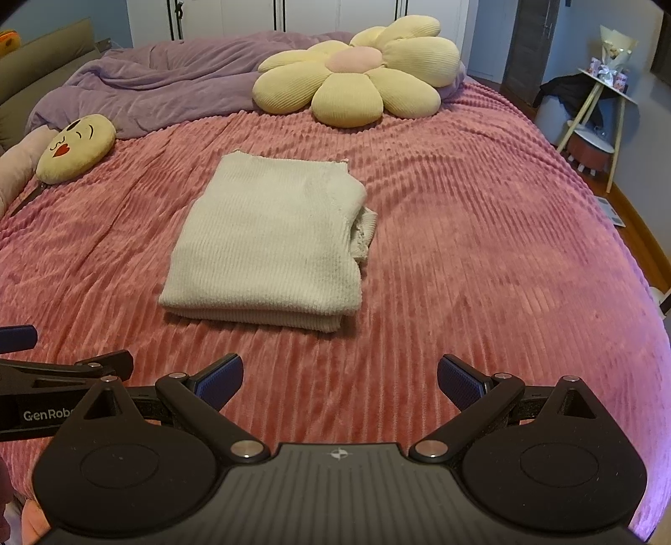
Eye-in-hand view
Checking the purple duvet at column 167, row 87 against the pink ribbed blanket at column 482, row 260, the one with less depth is the pink ribbed blanket.
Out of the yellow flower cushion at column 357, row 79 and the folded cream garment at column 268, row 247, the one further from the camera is the yellow flower cushion.
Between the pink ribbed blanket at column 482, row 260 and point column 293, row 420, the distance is 27.4 centimeters.
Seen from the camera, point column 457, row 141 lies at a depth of 53.3 centimeters.
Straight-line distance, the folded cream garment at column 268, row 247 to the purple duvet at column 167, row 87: 86.4 centimeters.
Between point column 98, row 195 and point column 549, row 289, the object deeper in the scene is point column 98, row 195.
